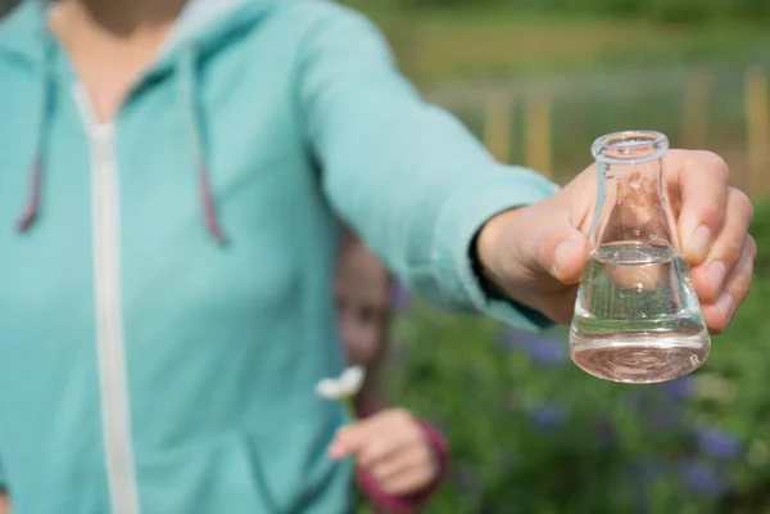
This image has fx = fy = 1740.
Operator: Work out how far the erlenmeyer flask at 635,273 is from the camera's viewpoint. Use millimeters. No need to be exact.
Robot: 628
